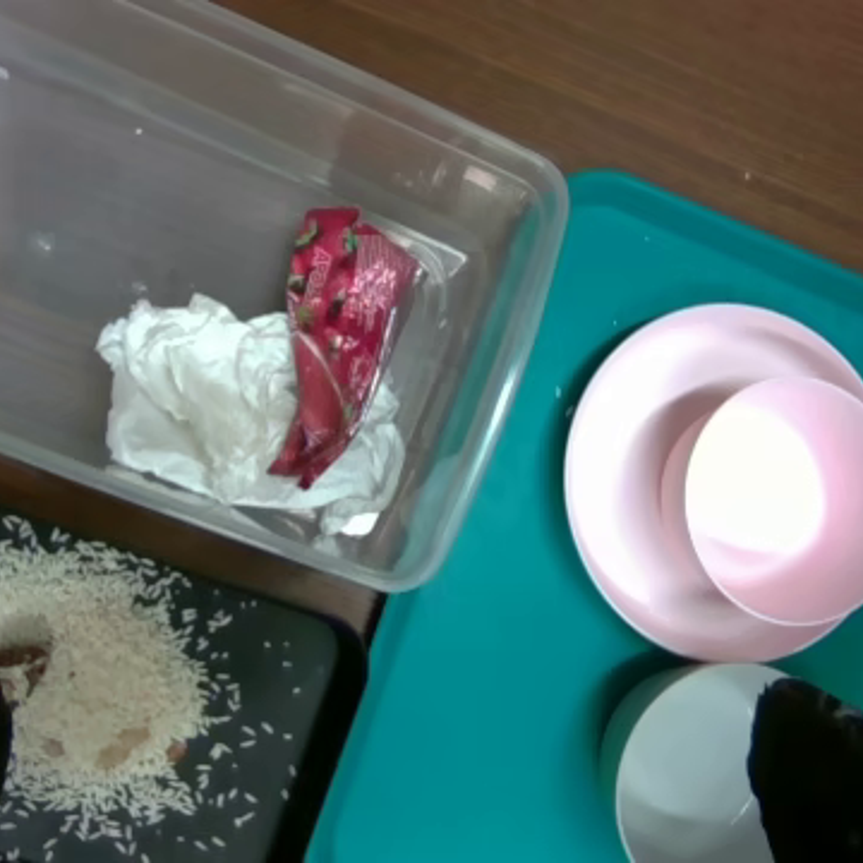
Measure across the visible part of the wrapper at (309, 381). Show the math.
Physical size ~ 12.2 cm
Opposite edges: (276, 472), (368, 225)
Size in the image = sqrt((368 - 276)**2 + (472 - 225)**2) = 264 px
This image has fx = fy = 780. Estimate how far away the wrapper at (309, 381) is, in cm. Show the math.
Distance = focal length * physical size / size in the image = 780 * 12.2 / 264 = 36.0 cm
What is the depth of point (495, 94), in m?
0.423
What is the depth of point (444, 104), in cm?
41.9
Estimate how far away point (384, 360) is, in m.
0.359
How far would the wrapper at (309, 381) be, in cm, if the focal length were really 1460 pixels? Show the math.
Distance = focal length * physical size / size in the image = 1460 * 12.2 / 264 = 67.5 cm
